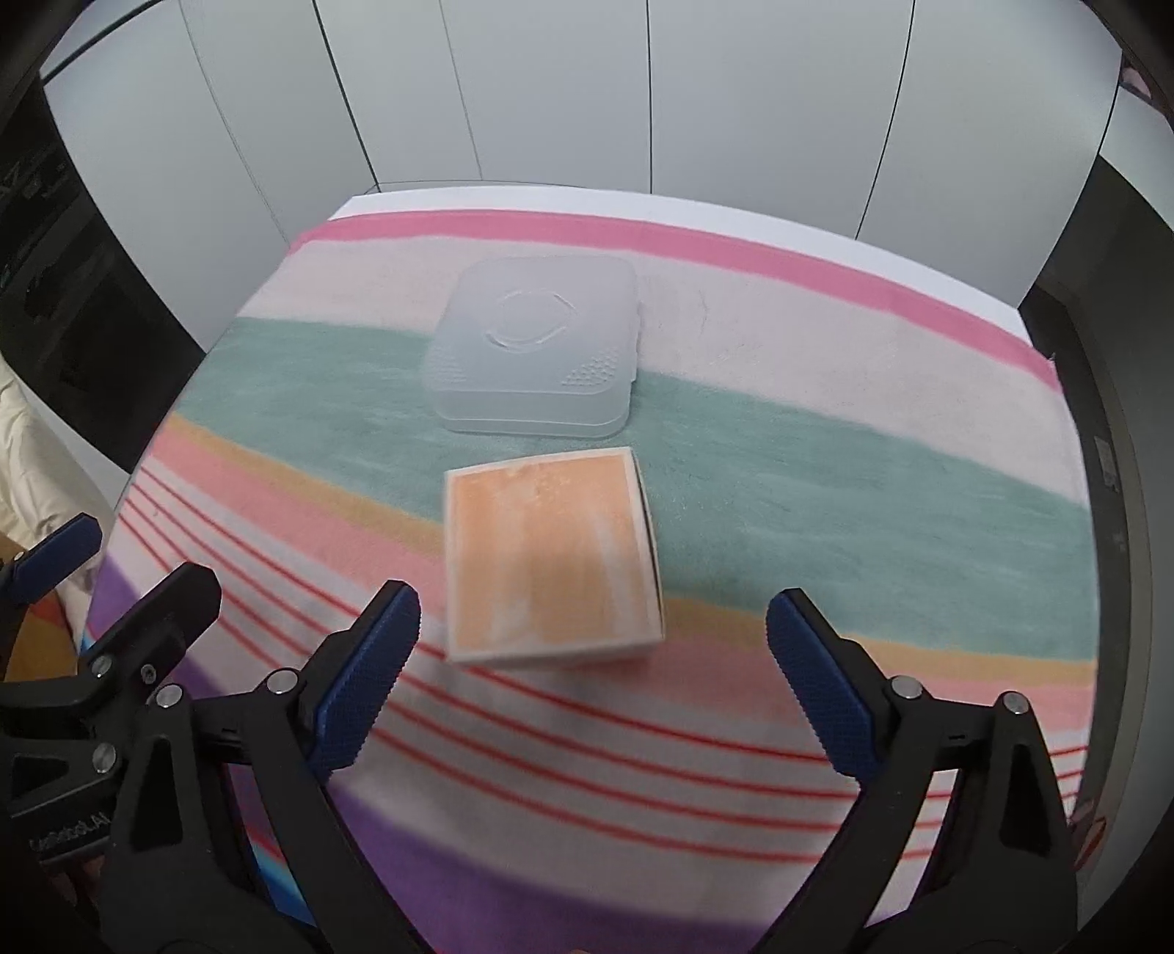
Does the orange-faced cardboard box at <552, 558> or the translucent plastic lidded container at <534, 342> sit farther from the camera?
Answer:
That's the translucent plastic lidded container.
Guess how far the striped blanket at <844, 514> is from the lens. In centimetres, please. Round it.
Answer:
Maybe 15 centimetres.
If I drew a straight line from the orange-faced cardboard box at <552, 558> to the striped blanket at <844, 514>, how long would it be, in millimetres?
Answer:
About 111 millimetres, straight-line.
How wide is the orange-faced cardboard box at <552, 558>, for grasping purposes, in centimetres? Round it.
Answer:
I'd estimate 5 centimetres.
